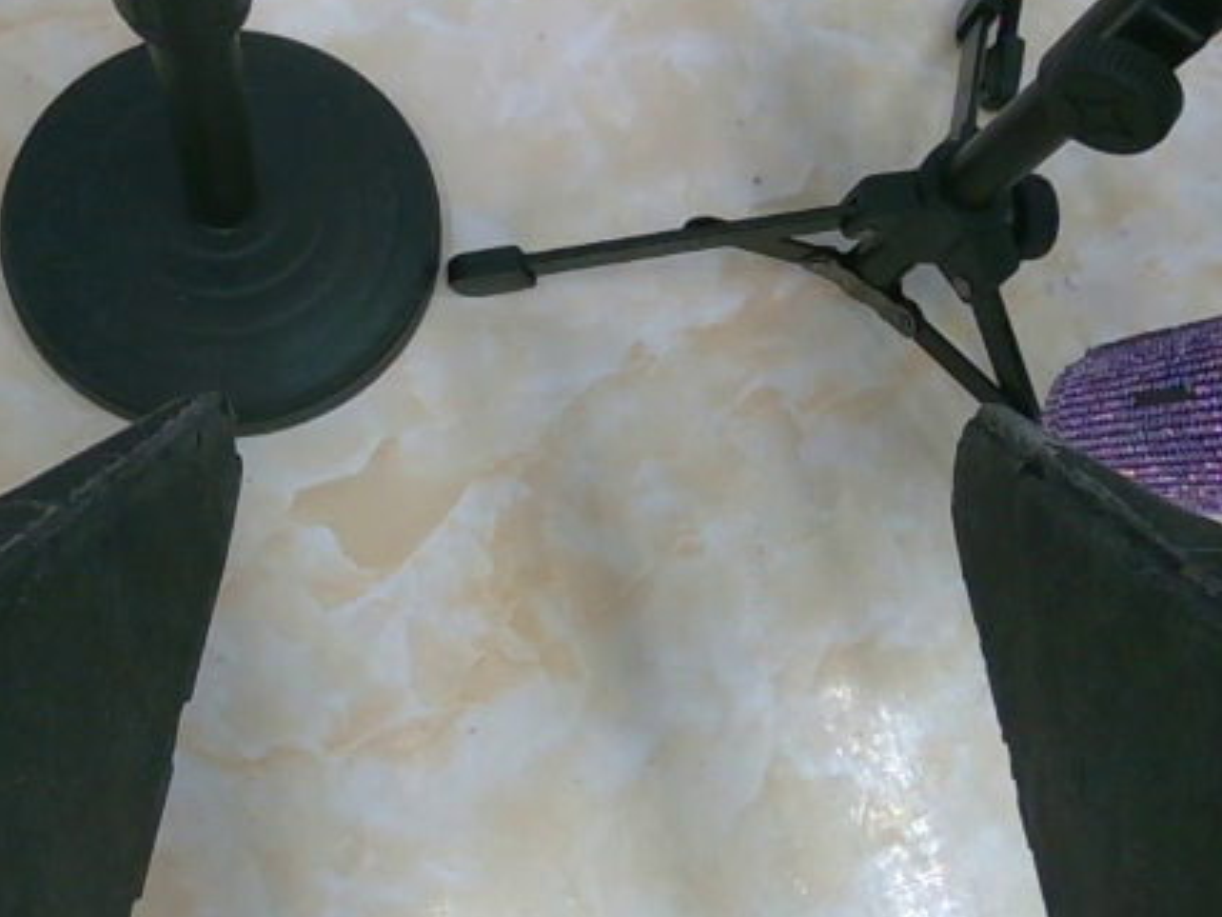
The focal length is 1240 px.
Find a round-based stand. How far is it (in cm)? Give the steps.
Location: (264, 312)
Edges: (3, 201), (439, 254)
Size in pixels = √((439 - 3)² + (254 - 201)²) = 439 px
Actual size ≈ 10.8 cm
Depth = focal length × actual size / size in pixels = 1240 × 10.8 / 439 = 30.5 cm
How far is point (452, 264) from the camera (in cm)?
32.6
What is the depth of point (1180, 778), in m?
0.09
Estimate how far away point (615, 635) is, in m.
0.31
